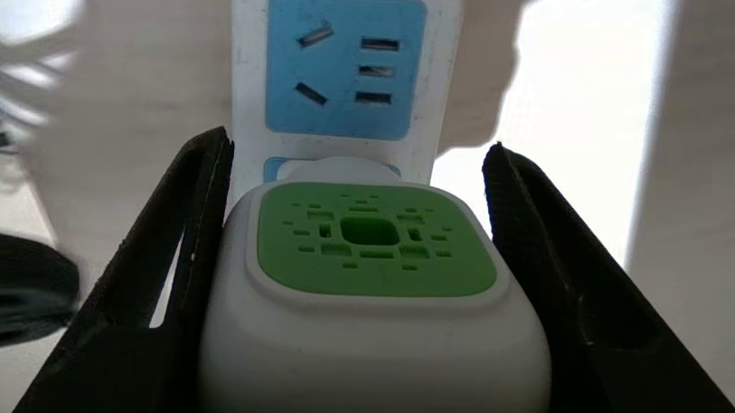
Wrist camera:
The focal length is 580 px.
how much farther point (202, 95) is than point (163, 389): 11cm
viewer distance to point (318, 252): 8cm
point (669, 248) observed depth: 22cm
